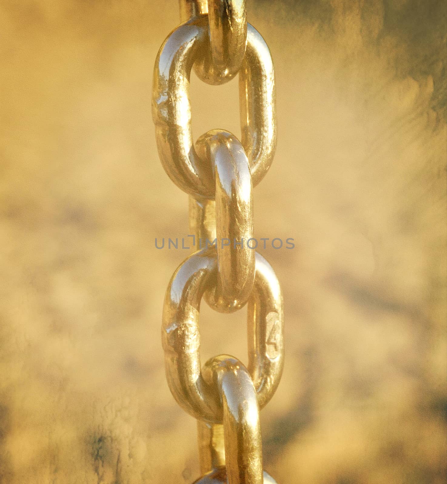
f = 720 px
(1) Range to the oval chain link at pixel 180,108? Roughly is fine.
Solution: About 16 centimeters.
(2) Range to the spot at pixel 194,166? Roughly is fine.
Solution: About 17 centimeters.
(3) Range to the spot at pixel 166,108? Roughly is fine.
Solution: About 16 centimeters.
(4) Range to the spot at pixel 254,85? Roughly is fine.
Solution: About 17 centimeters.
